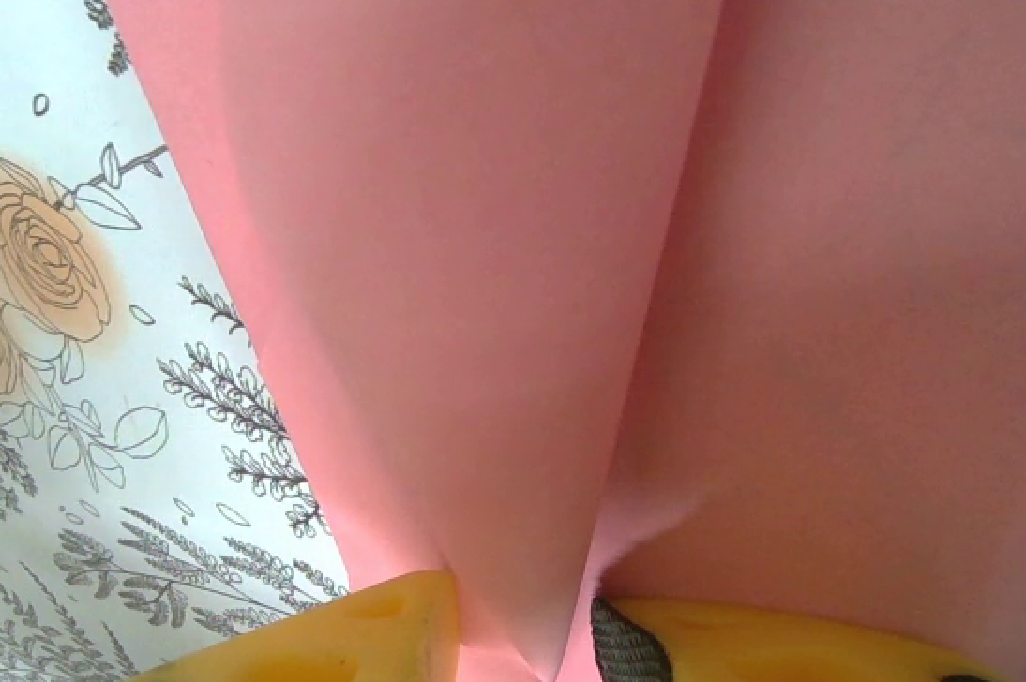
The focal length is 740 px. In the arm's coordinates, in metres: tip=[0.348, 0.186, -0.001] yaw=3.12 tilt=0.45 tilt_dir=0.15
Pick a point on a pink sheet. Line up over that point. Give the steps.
Pink sheet: pixel (441, 96)
Where the gripper would land: (556, 595)
Gap right in the image ≈ -0.010 m
Gap up in the image ≈ 0.062 m
Image right, in the arm's axes = (cos(yaw), sin(yaw)) = (cos(3.12), sin(3.12)) = (-1.000, 0.022)
Image up, in the arm's axes = (-sin(yaw), cos(yaw)) = (-0.022, -1.000)
Move = gap right × image right + gap up × image up = -0.010 × (-1.000, 0.022) + 0.062 × (-0.022, -1.000) = (0.009, -0.062) m
New position = tip + move = (0.348, 0.186) + (0.009, -0.062) = (0.357, 0.124) m
Length of the move = √(0.009² + (-0.062)²) = 0.063 m
Lined up to begin with (within 0.02 m)? 0.063 ≥ 0.02, so no
